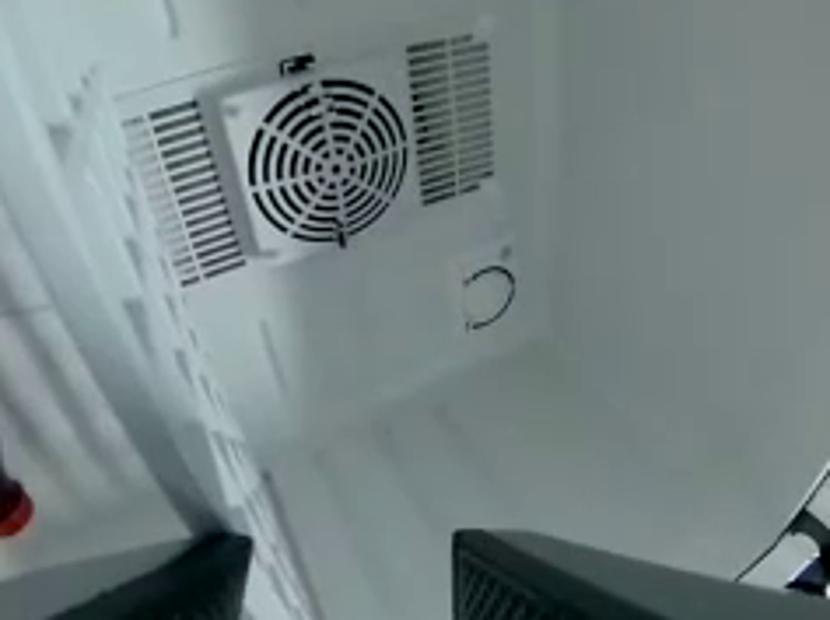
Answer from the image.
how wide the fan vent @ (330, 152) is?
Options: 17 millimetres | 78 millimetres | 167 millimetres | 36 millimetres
78 millimetres
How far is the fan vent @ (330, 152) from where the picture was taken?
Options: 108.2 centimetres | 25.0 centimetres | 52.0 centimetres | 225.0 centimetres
25.0 centimetres
